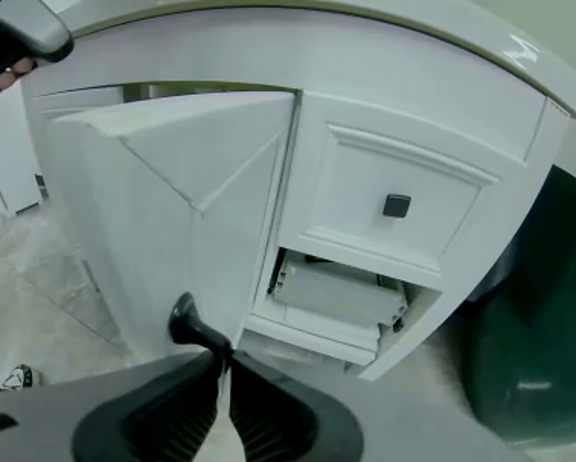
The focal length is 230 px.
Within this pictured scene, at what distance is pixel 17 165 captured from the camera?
73.3 centimetres

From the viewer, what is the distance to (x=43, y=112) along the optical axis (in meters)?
0.291

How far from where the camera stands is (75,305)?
552mm

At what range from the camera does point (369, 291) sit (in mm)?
426

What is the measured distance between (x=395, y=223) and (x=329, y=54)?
220 mm

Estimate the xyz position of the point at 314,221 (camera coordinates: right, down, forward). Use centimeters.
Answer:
(3.8, -1.3, 33.3)

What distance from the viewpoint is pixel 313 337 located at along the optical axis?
0.501 metres

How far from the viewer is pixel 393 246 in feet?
1.083

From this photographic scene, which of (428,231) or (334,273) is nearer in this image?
(428,231)

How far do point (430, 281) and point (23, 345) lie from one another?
107.1cm

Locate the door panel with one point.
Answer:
(182,189)

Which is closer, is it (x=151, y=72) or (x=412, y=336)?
(x=151, y=72)

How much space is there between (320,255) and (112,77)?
43.5 cm

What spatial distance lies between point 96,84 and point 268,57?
0.293 m

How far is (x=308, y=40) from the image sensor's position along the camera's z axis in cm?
22.2

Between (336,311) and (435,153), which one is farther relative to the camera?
(336,311)

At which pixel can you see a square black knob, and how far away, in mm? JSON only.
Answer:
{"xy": [396, 205], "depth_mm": 287}

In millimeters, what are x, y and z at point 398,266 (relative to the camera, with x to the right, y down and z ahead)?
(166, 50, 342)

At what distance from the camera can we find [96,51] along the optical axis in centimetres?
23.1
